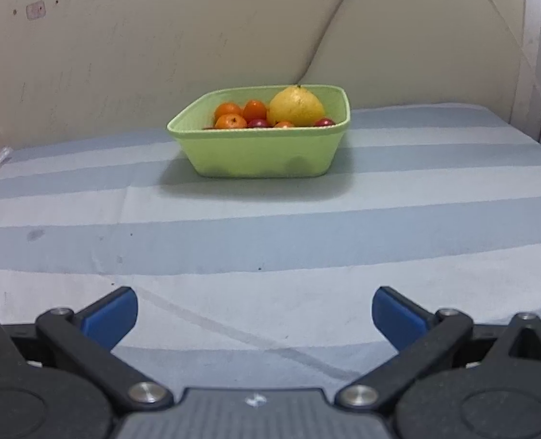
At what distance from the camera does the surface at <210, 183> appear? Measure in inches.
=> Approx. 13.8 inches
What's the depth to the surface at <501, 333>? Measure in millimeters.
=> Approx. 78 millimeters
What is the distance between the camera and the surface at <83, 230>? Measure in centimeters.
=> Approx. 29.9 centimeters
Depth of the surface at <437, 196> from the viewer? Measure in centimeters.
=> Approx. 30.3 centimeters
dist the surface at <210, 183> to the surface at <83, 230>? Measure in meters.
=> Approx. 0.132 meters
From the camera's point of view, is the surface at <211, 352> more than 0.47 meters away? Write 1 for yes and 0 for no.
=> 0
